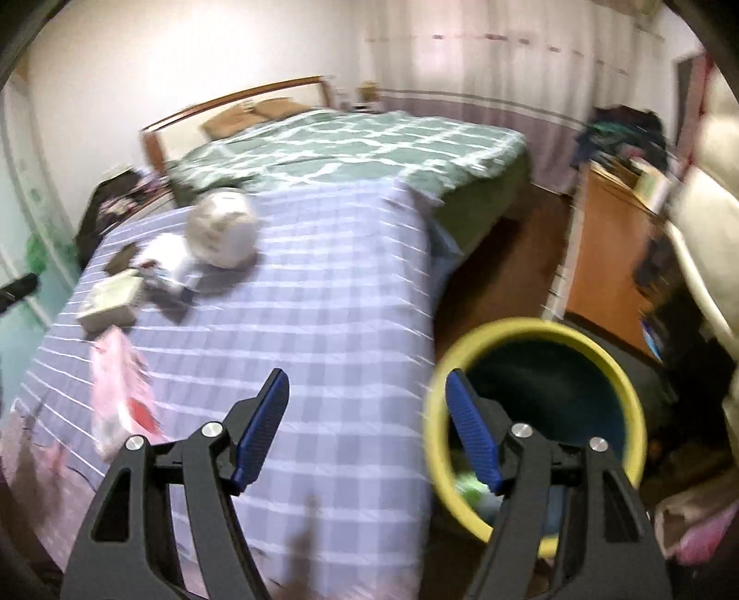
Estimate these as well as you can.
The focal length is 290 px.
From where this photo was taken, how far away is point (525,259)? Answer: The z-distance from the camera to point (525,259) is 4.9ft.
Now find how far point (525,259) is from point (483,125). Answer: A straight line from point (483,125) to point (525,259) would be 3.3ft long.
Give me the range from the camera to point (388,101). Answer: The camera is separated from point (388,101) by 8.7ft.
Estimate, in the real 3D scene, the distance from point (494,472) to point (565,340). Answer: Point (494,472) and point (565,340) sit about 0.9ft from each other.
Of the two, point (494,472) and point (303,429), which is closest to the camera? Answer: Of the two, point (494,472) and point (303,429), the one nearest the camera is point (494,472).
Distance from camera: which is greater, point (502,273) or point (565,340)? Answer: Of point (502,273) and point (565,340), the one with the larger depth is point (502,273).
